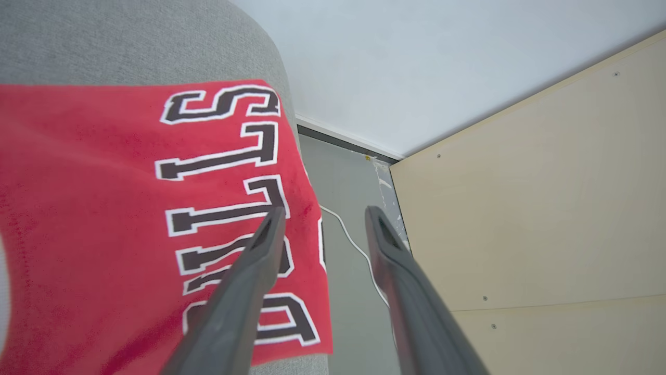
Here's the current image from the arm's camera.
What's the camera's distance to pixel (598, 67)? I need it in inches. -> approximately 21.4 inches
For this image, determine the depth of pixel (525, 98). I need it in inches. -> approximately 26.0 inches
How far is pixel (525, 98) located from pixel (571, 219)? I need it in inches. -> approximately 13.2 inches
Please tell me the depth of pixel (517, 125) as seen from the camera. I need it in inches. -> approximately 26.1 inches
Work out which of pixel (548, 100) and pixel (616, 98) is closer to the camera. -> pixel (616, 98)
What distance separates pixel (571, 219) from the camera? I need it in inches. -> approximately 21.7 inches
